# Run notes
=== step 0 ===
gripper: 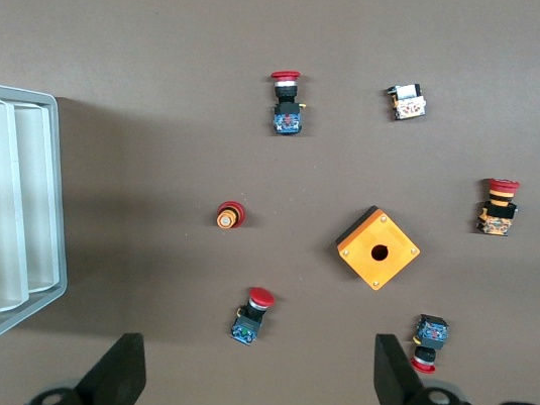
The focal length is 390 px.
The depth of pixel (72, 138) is 56.0 centimeters.
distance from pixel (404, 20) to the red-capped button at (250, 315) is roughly 44.8 centimeters
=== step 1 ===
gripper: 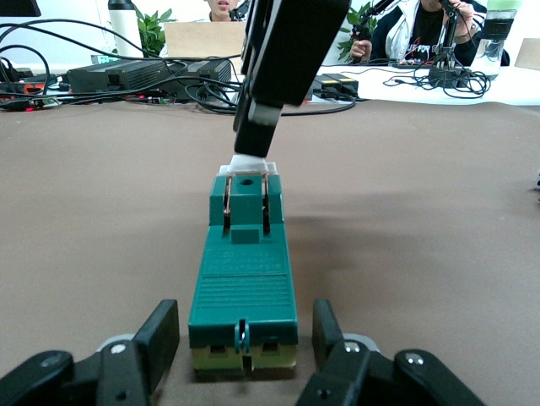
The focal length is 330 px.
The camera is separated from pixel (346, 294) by 18.0 centimeters.
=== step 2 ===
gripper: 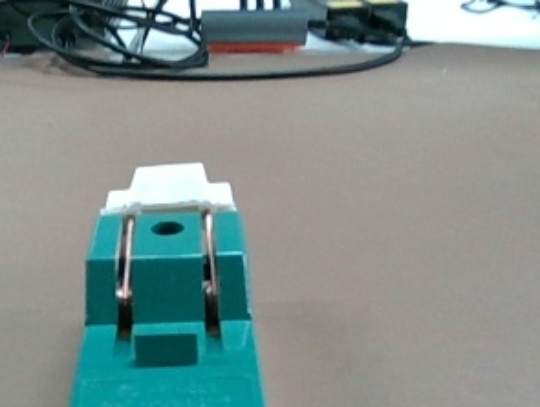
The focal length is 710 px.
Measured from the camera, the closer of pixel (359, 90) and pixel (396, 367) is pixel (396, 367).
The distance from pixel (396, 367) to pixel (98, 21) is 47.9 centimeters.
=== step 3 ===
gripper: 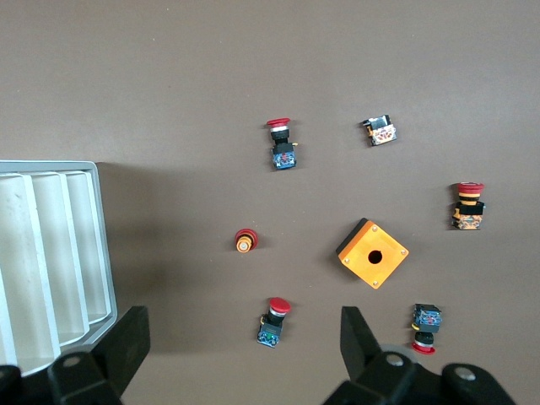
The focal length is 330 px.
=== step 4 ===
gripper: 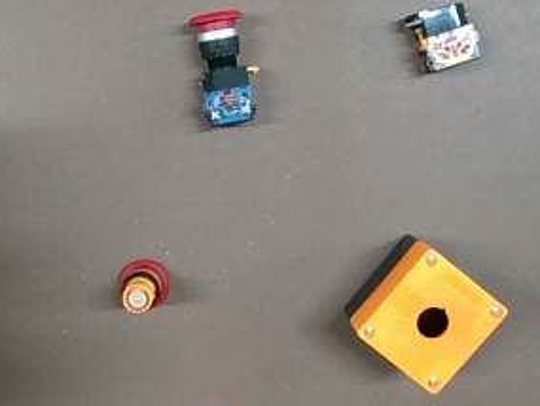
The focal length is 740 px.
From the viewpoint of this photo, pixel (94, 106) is 53.5 centimeters away.
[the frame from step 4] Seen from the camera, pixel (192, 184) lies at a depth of 54.7 centimeters.
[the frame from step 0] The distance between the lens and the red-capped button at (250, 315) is 55.6 centimeters.
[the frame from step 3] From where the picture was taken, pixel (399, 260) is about 49.4 centimeters away.
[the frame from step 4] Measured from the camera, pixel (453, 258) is 56.6 centimeters away.
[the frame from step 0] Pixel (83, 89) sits 54.8 centimeters from the camera.
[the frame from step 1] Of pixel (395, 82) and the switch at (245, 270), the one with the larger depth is pixel (395, 82).
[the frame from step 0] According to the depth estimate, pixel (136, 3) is 52.4 centimeters from the camera.
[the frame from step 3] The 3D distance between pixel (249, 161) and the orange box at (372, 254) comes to 24.7 centimeters.
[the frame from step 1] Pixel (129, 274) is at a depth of 19.4 centimeters.
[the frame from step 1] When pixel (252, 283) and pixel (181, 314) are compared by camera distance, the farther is pixel (181, 314).
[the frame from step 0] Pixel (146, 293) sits 59.0 centimeters from the camera.
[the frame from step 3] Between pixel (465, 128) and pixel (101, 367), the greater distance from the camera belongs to pixel (465, 128).
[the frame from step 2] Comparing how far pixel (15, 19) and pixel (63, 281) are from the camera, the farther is pixel (15, 19).
